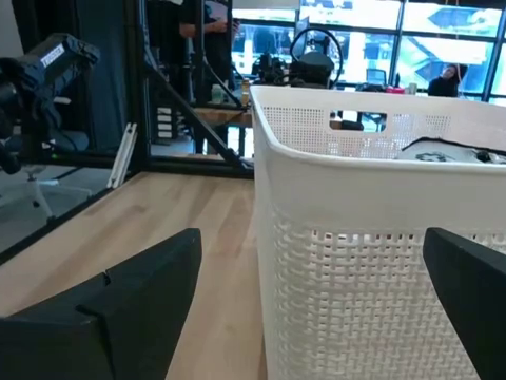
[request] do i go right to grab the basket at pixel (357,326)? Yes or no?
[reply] yes
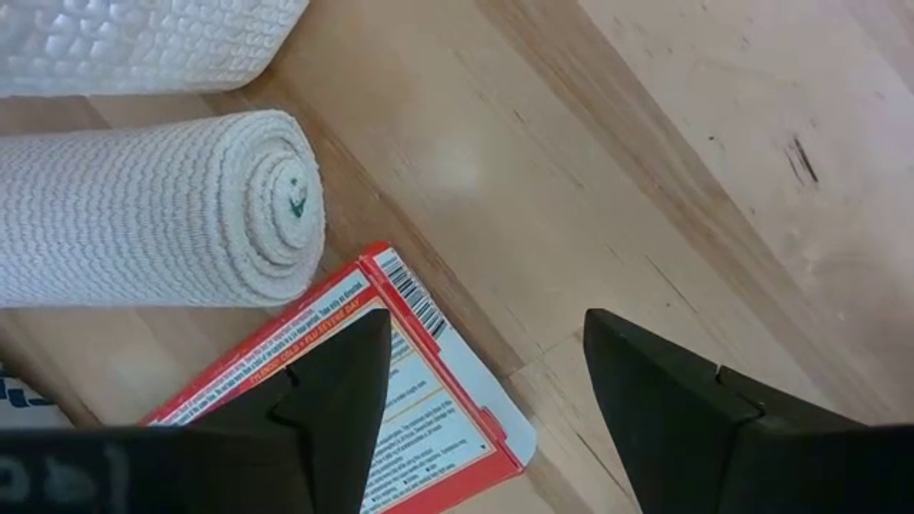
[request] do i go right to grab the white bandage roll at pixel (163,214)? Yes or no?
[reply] no
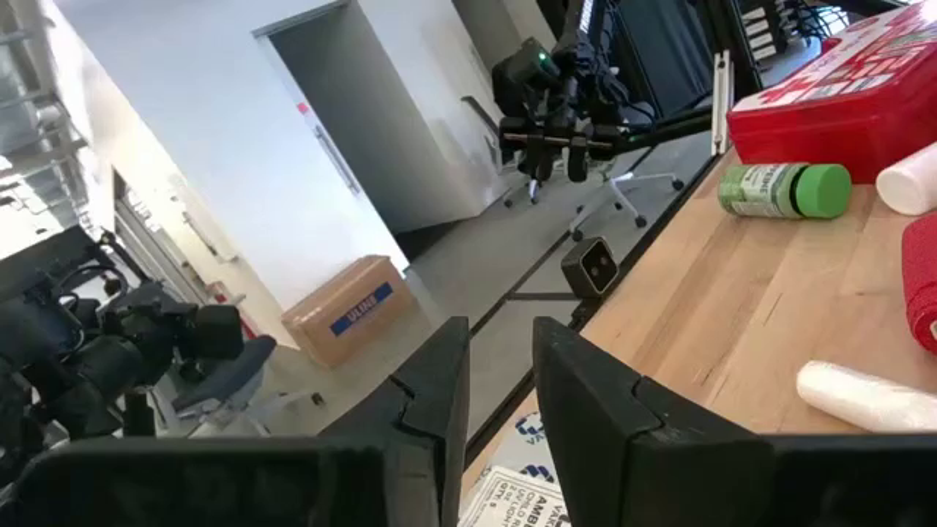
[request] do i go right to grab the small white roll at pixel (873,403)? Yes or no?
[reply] yes
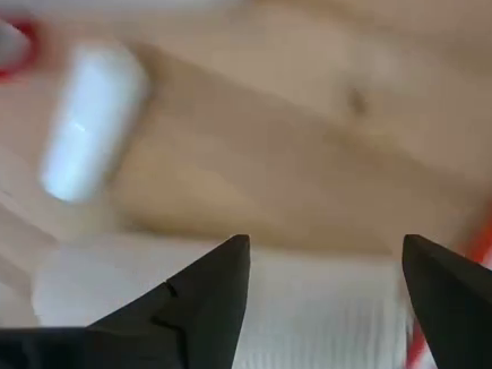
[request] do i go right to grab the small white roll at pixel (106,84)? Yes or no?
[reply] no
